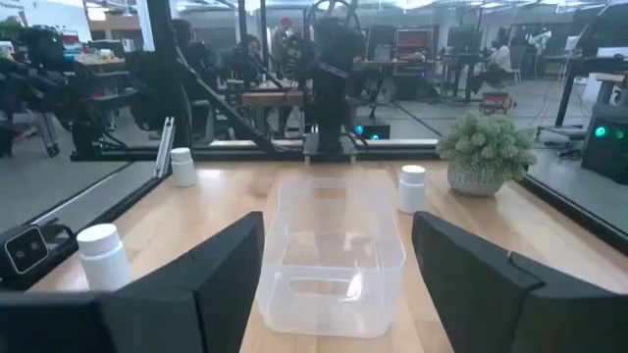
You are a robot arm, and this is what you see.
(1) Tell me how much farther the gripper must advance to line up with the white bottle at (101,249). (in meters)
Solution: Estimated 0.18 meters.
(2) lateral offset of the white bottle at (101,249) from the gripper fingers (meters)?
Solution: 0.23 meters left, roughly.
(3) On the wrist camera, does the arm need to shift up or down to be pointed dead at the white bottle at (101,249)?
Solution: Move down in the image.
